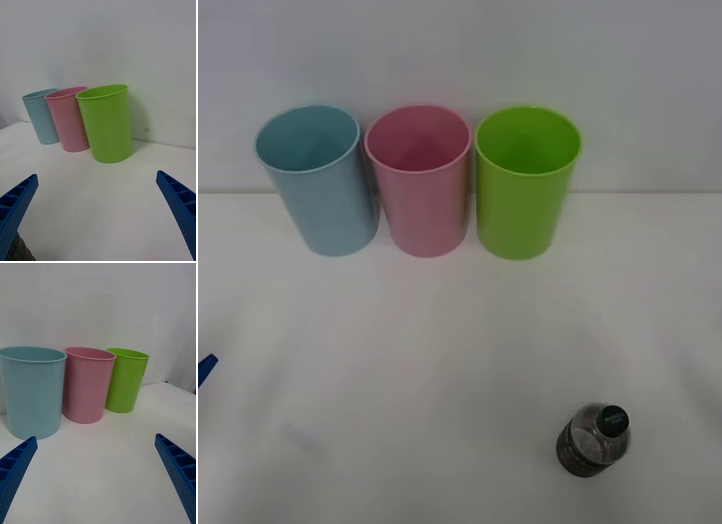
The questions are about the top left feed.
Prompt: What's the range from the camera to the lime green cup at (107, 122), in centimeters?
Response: 46.9 centimeters

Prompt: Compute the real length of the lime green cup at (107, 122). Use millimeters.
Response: 270 millimeters

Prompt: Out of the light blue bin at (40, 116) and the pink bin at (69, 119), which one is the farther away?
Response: The light blue bin

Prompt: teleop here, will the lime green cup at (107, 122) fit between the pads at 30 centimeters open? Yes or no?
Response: Yes

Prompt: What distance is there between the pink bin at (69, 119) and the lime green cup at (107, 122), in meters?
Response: 0.170 meters

